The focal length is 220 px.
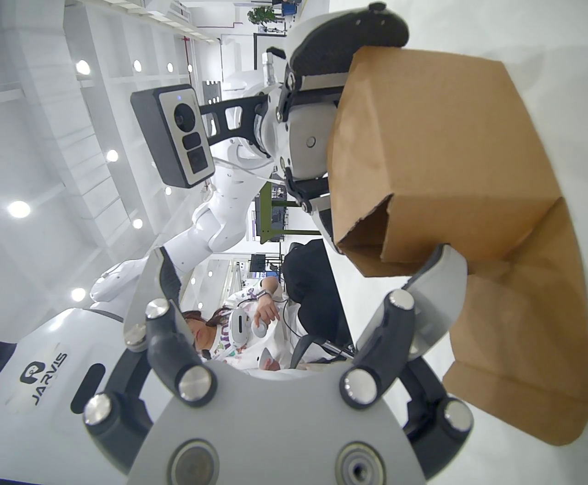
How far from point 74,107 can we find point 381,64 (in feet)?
17.69

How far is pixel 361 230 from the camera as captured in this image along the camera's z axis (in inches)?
4.79

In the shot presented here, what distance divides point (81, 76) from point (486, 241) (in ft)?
18.68

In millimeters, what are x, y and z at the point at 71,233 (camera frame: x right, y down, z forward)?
(-3984, 107, 3671)

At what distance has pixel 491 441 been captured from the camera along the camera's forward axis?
0.336ft

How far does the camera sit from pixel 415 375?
2.97 inches

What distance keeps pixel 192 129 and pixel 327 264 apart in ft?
2.03

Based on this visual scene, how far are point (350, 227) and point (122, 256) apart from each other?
221.11 inches

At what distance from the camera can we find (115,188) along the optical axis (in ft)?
14.32

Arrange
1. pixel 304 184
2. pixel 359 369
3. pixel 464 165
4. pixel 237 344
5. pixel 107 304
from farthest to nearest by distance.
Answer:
pixel 237 344 > pixel 107 304 > pixel 304 184 > pixel 464 165 > pixel 359 369

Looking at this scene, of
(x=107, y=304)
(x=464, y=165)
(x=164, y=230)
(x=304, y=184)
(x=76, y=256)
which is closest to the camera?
(x=464, y=165)

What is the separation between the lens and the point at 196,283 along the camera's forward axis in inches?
214.71

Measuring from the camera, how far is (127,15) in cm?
372.8

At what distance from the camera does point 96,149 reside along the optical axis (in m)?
3.90

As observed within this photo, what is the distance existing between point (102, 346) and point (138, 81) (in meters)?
5.85

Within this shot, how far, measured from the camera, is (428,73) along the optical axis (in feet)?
0.32

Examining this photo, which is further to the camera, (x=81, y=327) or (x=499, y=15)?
(x=81, y=327)

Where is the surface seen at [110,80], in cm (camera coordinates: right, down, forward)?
(-333.9, -269.3, 371.1)

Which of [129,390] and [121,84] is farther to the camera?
[121,84]

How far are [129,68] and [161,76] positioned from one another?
86.4 cm

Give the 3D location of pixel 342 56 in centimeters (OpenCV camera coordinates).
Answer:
(2.6, -8.9, 11.0)

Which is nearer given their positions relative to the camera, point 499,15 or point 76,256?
point 499,15

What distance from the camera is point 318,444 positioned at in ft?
0.15
